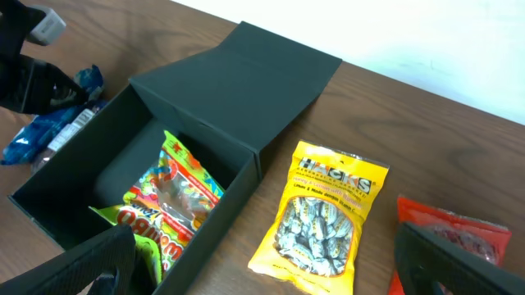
**To drag the crinkly yellow packet at pixel x=307, y=251 away from the red snack packet at pixel x=478, y=236, should I pull it rightward in the picture?**
no

**To put the red snack packet at pixel x=478, y=236 dead centre, is aiming the camera a bit more to the left the correct fix?**
no

**To place a caption next to the crinkly yellow packet at pixel x=307, y=251 inside the gap between the crinkly yellow packet at pixel x=307, y=251 and the gripper, should it sit to the left or right of the crinkly yellow packet at pixel x=307, y=251?**
left

